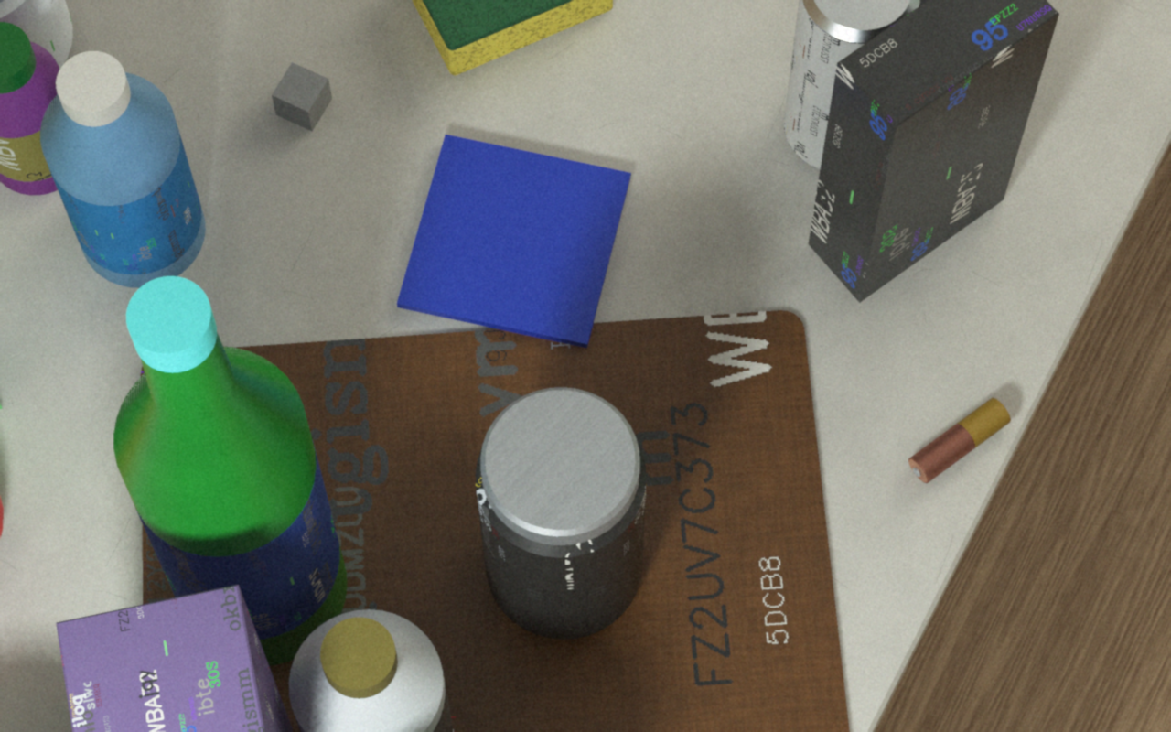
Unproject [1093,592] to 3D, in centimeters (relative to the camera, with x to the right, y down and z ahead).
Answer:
(35.0, 15.6, 191.4)

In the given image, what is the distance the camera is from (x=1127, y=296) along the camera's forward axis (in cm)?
200.2

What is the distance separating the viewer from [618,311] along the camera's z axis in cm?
131.3

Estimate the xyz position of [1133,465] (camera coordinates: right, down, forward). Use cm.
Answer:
(38.5, 7.0, 195.1)

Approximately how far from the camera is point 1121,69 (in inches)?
53.66

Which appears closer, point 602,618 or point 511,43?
point 602,618

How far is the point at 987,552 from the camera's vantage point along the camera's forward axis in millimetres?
1926

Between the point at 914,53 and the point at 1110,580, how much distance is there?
2.737ft

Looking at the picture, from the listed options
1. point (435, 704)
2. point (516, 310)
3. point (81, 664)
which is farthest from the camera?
point (516, 310)

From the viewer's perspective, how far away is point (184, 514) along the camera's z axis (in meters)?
1.07

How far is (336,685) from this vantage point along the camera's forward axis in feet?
3.61

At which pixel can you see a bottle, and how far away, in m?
(226,470), 1.054 m

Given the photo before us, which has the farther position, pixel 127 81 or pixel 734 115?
pixel 734 115

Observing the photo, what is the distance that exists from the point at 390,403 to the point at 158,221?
13.6cm

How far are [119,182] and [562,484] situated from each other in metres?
0.25

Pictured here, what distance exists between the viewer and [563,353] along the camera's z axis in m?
1.30

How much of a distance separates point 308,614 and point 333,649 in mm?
106

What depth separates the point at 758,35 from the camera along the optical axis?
53.99 inches
